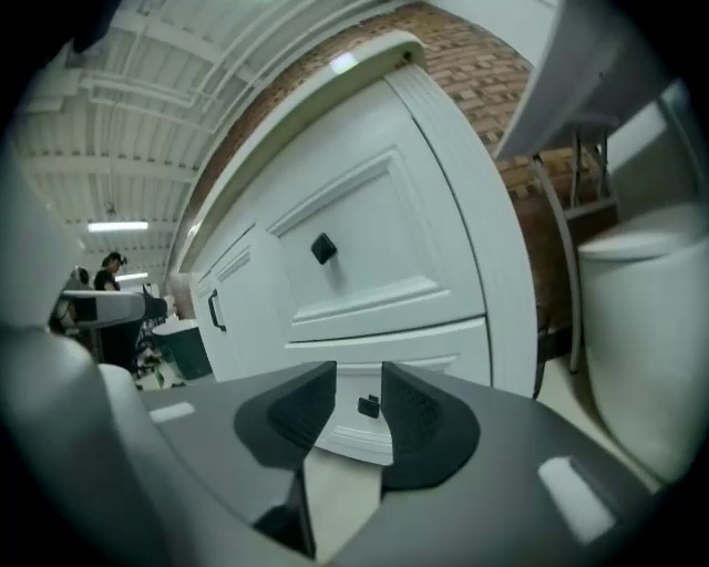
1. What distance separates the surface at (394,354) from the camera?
17.9 centimeters
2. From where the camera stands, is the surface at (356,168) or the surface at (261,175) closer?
The surface at (356,168)
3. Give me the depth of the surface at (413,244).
16.0 centimeters
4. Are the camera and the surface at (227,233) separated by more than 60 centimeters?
No
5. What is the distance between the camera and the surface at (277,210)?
23.9 centimeters
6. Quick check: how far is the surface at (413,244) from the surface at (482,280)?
7.5 centimeters
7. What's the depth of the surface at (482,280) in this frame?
13.4 centimeters
